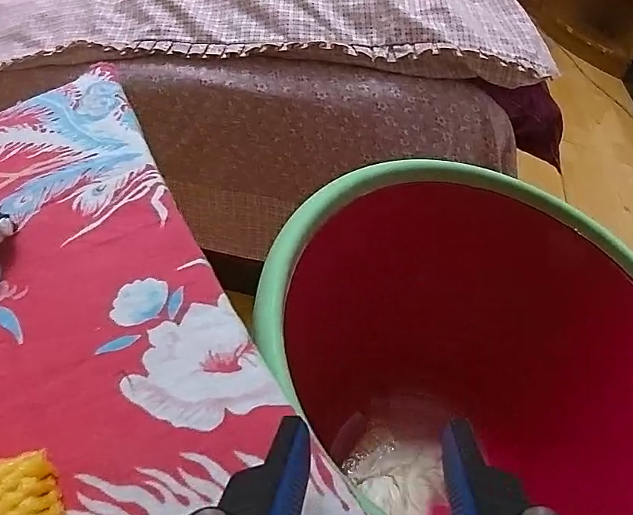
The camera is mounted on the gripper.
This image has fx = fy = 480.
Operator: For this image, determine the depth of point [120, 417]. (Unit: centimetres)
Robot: The camera is separated from point [120, 417] by 15.3 cm.
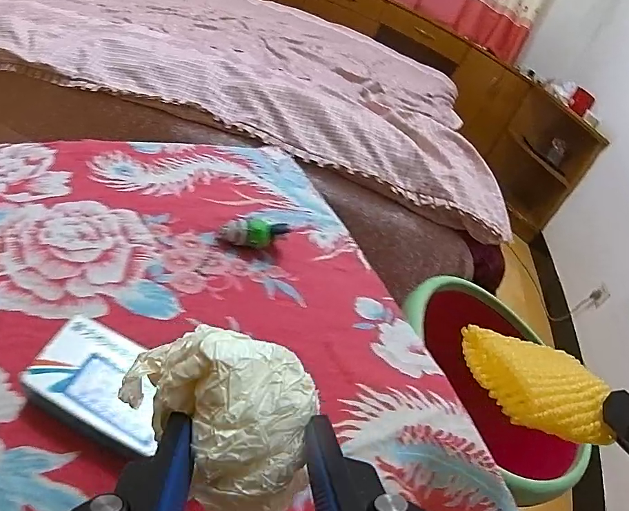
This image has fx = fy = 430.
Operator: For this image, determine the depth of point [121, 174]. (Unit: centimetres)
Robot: The camera is separated from point [121, 174] by 31.6 cm.
